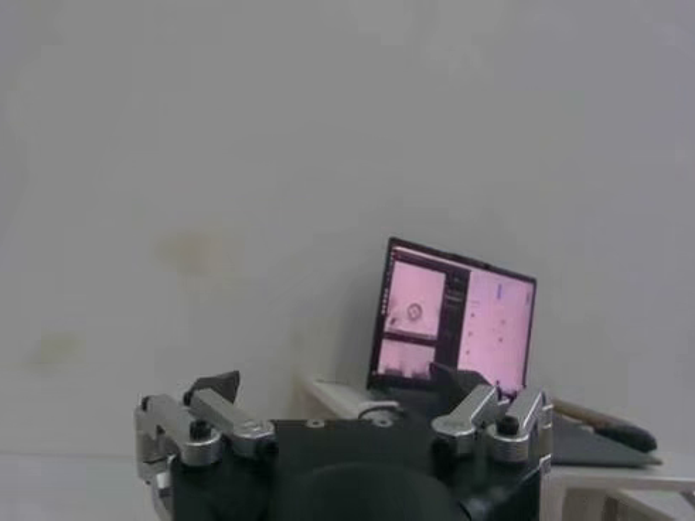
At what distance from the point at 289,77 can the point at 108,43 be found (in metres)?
0.284

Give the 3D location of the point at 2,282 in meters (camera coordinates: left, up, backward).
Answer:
(0.476, -0.030, -0.606)

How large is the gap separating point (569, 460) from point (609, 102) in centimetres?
87.3

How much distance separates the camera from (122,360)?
2.209 ft

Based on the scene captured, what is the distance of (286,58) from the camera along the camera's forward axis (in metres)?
0.792

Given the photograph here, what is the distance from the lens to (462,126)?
950 mm

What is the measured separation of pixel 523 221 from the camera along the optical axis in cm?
101.8

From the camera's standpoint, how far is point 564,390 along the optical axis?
1070mm

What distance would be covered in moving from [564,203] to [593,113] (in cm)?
22.7

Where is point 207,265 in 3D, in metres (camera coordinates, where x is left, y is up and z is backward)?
(0.225, -0.008, -0.731)

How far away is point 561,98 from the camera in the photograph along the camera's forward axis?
106.1 cm

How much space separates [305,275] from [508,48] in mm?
649

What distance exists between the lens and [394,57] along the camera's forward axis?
0.882m

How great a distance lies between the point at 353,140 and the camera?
847 mm

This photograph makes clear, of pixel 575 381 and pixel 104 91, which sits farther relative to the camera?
pixel 575 381

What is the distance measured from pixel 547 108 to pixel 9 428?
1.147 meters

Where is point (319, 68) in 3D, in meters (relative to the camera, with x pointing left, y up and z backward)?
(0.051, 0.335, -0.818)

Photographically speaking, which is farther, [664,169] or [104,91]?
[664,169]

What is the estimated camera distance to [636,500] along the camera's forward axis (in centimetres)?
105.4

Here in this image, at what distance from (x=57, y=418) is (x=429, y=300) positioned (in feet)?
1.996

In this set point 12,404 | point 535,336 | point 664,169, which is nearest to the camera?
point 12,404

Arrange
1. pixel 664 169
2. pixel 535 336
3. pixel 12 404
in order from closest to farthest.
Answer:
pixel 12 404, pixel 535 336, pixel 664 169

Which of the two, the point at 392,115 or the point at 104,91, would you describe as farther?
the point at 392,115
